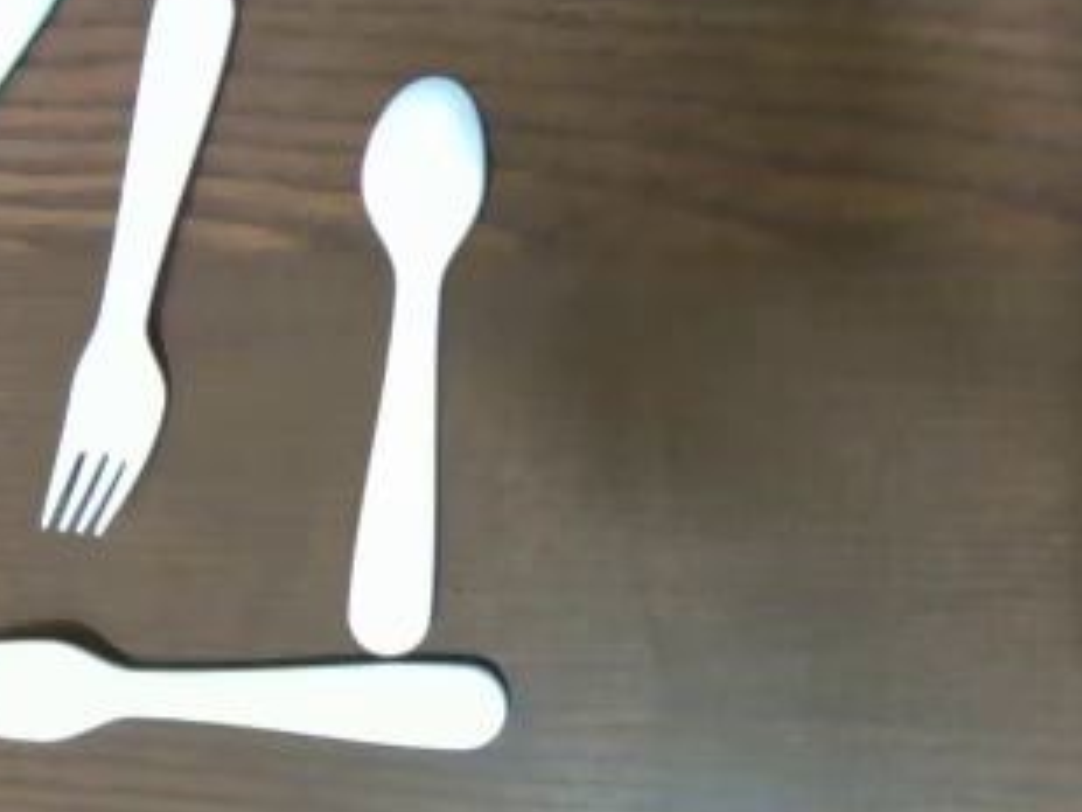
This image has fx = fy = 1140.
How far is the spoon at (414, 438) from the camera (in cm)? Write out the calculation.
True size ≈ 15.8 cm
Opposite edges: (408, 650), (426, 79)
Size in the image = √((426 − 408)² + (650 − 79)²) = 571 px
Depth = focal length × true size / size in the image = 1140 × 15.8 / 571 = 31.5 cm
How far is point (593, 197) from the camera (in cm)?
31.5
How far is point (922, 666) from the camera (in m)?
0.31
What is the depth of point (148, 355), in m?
0.31
